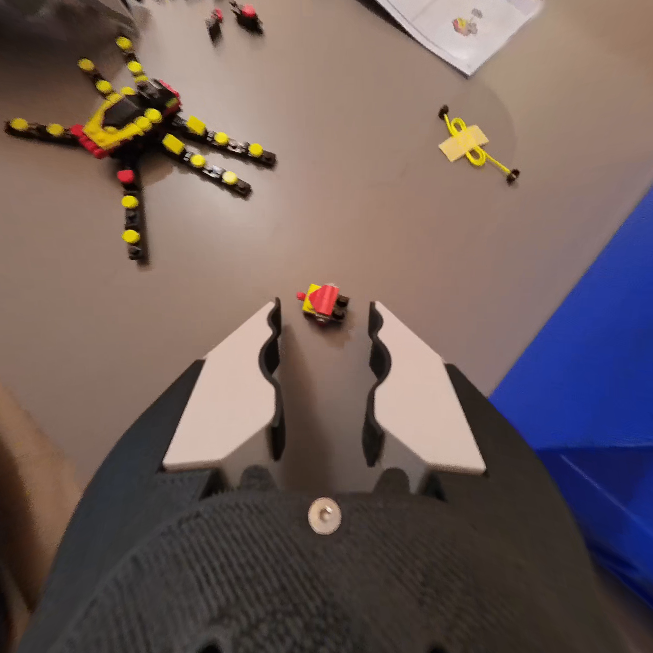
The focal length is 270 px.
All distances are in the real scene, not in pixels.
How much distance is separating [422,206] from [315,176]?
7.4 cm

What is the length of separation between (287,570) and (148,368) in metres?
0.148

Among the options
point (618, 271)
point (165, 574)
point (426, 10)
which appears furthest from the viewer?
point (426, 10)

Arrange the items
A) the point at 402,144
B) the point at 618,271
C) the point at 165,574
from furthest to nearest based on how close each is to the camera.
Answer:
the point at 402,144
the point at 618,271
the point at 165,574

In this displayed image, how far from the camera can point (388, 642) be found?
0.122 feet

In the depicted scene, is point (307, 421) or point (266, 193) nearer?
point (307, 421)

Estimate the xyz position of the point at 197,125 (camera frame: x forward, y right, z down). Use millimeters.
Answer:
(176, -83, -129)

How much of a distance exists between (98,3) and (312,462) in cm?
32.6

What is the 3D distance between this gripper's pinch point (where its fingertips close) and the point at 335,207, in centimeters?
7.0

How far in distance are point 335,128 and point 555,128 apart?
0.159m

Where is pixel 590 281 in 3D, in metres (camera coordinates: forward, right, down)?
(0.159, 0.154, -0.026)

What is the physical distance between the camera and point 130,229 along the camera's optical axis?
6.52 inches

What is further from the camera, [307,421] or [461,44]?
[461,44]

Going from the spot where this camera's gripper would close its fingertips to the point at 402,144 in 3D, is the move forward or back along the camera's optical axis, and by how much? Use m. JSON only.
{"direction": "forward", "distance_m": 0.039}

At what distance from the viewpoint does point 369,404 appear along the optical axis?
0.079m

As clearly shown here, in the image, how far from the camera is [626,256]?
0.144 metres

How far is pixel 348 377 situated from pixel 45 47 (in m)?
0.317

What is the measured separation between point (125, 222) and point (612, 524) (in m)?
0.281

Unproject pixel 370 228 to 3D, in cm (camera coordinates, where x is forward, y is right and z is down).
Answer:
(17.8, 2.9, -6.4)

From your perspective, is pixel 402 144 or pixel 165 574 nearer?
pixel 165 574

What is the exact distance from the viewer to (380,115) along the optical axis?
19.6cm

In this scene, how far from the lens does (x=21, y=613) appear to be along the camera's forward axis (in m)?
0.139

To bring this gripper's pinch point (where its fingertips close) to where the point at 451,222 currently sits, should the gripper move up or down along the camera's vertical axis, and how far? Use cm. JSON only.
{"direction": "up", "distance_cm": 5.4}

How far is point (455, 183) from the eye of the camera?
0.612ft

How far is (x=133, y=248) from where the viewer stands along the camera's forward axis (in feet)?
0.527

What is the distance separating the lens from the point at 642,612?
0.140 metres

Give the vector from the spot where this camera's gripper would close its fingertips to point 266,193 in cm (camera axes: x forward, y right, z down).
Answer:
(2.8, -3.9, -7.3)
